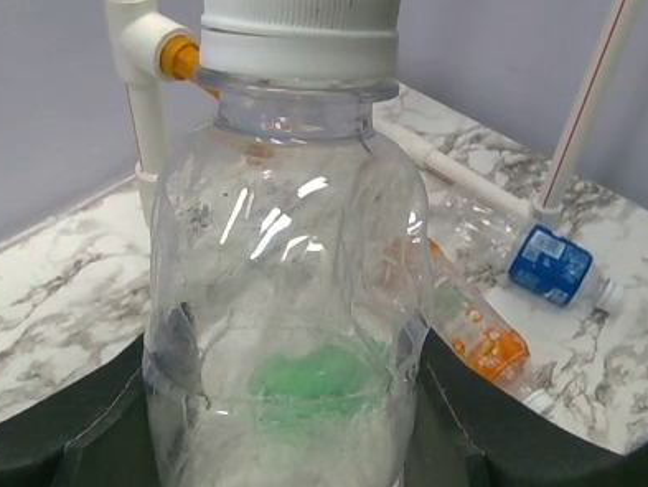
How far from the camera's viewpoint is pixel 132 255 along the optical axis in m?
0.693

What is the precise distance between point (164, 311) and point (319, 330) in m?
0.024

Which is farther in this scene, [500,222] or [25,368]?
[500,222]

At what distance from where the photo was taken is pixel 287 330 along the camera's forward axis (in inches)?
3.60

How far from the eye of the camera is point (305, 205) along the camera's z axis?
0.304 feet

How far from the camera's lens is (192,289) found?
0.093m

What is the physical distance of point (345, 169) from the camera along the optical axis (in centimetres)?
9.6

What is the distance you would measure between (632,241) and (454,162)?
23.1cm

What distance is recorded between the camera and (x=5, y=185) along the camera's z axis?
669mm

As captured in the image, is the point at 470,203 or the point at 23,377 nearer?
the point at 23,377

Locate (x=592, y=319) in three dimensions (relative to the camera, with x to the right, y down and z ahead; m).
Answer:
(0.282, 0.079, 0.675)

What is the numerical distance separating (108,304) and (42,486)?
0.609 metres

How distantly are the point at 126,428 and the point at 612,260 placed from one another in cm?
74.3

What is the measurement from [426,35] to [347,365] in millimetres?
938

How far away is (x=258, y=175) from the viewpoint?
3.63 inches

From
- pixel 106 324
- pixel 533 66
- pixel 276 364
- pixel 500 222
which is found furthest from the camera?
pixel 533 66

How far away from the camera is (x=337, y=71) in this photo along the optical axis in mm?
90

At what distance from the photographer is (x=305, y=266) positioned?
0.092 m

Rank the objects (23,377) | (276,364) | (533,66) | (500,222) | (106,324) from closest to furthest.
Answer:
(276,364) < (23,377) < (106,324) < (500,222) < (533,66)

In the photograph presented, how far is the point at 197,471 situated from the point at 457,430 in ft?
0.135

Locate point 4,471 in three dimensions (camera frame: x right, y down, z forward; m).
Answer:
(-0.030, 0.021, 0.060)

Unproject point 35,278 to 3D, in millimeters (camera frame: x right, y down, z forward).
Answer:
(-296, 35, 661)

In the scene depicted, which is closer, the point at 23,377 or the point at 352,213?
the point at 352,213
